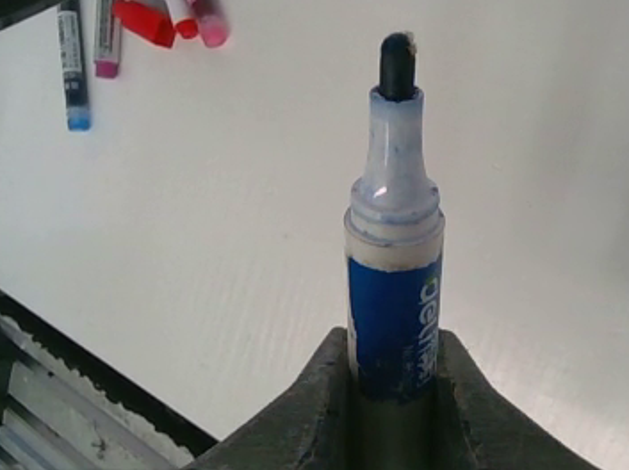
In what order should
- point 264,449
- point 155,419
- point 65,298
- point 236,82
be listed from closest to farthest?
point 264,449, point 236,82, point 155,419, point 65,298

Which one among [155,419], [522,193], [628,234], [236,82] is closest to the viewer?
[628,234]

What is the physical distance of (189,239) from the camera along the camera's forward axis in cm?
32.2

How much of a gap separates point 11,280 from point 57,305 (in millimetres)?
42

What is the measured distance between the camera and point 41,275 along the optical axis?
1.281 feet

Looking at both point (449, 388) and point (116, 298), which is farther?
point (116, 298)

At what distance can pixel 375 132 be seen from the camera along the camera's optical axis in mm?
94

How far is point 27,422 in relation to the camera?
15.89 inches

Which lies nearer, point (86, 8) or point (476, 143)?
point (476, 143)

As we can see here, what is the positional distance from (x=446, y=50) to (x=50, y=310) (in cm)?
25.6

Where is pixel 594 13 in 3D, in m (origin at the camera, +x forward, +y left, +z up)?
(0.212, -0.088, 0.070)

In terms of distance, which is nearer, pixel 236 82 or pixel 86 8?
pixel 236 82

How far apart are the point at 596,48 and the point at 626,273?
7.2 centimetres

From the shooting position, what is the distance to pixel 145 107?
0.337 meters

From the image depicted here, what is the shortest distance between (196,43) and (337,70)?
0.078 metres

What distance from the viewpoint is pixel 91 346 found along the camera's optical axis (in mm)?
366

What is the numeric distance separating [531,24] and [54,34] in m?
0.256

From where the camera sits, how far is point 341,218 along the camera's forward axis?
0.893 ft

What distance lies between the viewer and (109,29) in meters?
0.341

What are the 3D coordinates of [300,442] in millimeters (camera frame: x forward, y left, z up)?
(86, 2, -26)

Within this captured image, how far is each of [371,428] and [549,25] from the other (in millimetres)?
158

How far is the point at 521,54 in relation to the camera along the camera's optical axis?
0.745 feet

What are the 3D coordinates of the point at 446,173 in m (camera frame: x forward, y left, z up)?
(0.245, -0.047, 0.022)
